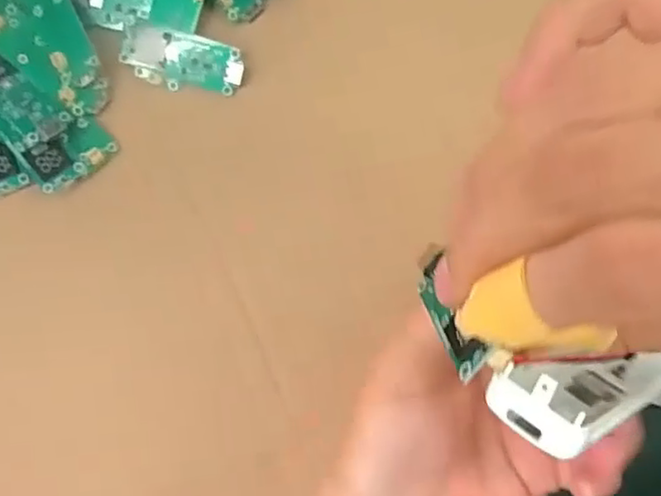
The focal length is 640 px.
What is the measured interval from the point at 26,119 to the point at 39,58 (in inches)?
0.99

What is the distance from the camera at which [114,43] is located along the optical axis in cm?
27.8

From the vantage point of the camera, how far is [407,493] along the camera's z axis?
18.9 cm

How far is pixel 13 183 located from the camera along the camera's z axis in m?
0.283

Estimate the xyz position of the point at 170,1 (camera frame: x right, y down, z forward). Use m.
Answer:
(-0.061, -0.095, 0.271)

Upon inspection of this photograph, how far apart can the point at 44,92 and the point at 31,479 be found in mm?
174

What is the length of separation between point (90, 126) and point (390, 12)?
0.132 metres

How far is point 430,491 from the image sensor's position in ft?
0.629

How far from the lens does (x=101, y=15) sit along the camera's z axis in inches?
10.99

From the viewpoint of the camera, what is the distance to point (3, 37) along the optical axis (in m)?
0.278

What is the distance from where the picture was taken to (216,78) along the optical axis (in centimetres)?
27.3

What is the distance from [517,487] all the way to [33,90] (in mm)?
242

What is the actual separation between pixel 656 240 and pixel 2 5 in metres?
0.272

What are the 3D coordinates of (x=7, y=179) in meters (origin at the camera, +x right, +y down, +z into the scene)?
(-0.131, -0.026, 0.282)

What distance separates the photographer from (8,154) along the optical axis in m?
0.279

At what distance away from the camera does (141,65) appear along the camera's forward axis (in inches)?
10.89

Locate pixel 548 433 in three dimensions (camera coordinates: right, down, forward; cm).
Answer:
(4.6, 3.9, 12.7)

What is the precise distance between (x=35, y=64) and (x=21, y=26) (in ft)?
0.053
